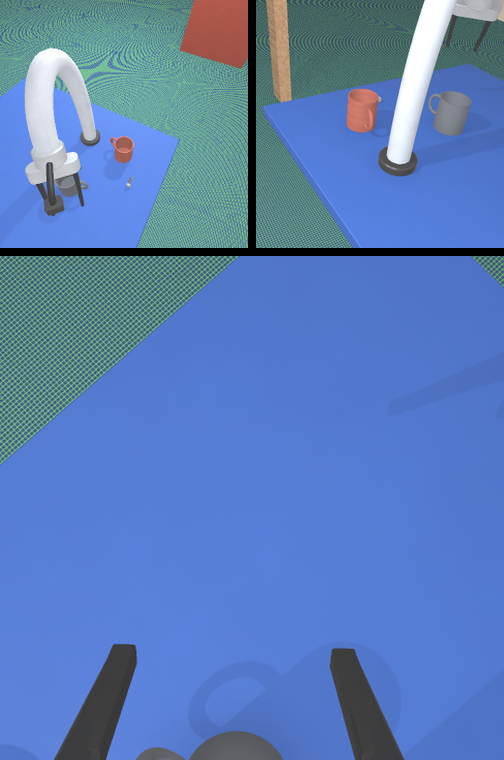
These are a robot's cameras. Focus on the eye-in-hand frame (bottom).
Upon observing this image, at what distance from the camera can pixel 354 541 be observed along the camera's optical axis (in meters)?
0.344

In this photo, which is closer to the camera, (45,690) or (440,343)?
(45,690)

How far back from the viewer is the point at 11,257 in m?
1.152

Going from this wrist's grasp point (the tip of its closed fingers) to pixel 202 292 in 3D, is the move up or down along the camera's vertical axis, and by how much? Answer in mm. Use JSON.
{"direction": "up", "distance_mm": 237}

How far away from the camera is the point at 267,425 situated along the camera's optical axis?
13.84 inches

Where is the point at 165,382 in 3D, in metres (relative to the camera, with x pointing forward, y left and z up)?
(0.352, 0.072, 0.104)

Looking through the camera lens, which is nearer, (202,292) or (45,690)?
(45,690)

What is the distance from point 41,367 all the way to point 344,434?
1048 mm

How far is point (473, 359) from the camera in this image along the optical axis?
0.363 meters

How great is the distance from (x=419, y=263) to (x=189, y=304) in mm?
201

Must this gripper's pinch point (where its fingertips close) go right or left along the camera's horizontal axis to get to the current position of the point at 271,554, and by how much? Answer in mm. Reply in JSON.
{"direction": "right", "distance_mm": 22}

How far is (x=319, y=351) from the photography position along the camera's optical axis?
1.179 feet

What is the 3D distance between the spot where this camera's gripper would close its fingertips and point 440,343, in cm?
32.9

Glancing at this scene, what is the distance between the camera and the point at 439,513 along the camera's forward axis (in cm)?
34.9

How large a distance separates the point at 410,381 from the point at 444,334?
0.051 m

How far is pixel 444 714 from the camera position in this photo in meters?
0.333

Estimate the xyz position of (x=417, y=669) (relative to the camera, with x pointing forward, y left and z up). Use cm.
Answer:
(33.5, -12.9, -12.6)

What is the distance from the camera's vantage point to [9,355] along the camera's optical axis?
1.124 meters

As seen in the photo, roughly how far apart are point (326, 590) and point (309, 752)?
0.122 metres

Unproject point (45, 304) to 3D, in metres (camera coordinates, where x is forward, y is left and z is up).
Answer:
(1.142, 0.557, 0.549)

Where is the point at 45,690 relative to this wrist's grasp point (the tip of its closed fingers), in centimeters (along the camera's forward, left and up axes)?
(16.9, 15.2, -8.7)

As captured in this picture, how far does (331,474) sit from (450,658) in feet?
0.561

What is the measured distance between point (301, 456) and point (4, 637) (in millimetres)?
274

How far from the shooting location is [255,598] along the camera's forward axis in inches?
13.26
